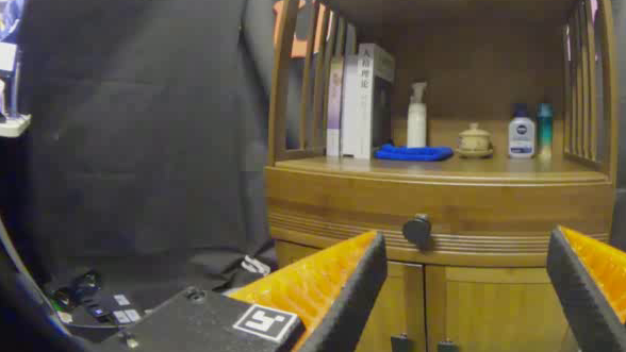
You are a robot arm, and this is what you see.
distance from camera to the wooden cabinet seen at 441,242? 18.4 inches
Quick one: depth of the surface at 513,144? 25.8 inches
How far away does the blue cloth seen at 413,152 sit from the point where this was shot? 26.5 inches
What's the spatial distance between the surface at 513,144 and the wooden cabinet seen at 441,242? 14.6 inches
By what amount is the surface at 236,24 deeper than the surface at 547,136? 28.2 inches
